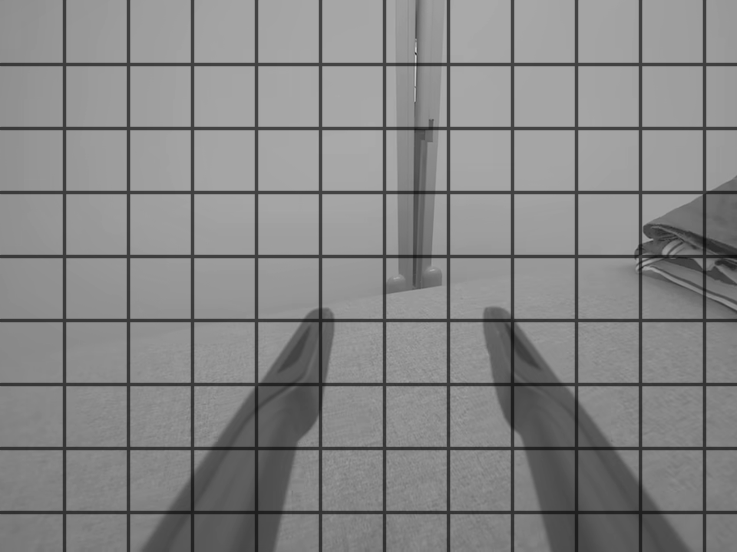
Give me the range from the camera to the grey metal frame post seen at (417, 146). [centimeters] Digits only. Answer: 58.5
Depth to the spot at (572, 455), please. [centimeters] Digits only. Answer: 5.9
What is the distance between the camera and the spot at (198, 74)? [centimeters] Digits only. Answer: 46.5
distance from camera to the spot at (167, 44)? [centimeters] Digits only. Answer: 44.4
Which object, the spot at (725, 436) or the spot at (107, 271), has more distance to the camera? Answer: spot at (107, 271)
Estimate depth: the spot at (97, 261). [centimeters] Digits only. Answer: 53.0
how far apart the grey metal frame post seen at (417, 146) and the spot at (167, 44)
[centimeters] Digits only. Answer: 33.9
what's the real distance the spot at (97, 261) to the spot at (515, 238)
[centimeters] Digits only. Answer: 66.4
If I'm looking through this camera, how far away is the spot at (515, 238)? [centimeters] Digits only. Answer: 71.1
